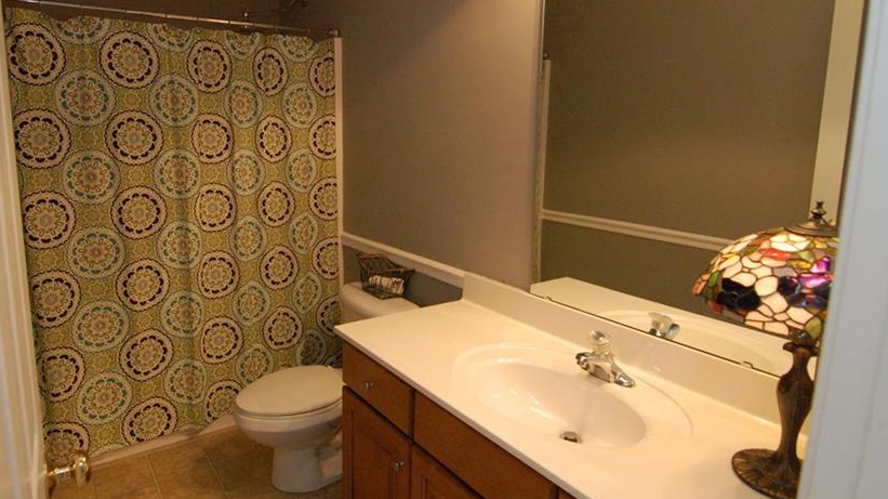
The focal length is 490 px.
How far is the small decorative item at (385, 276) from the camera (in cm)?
222.9
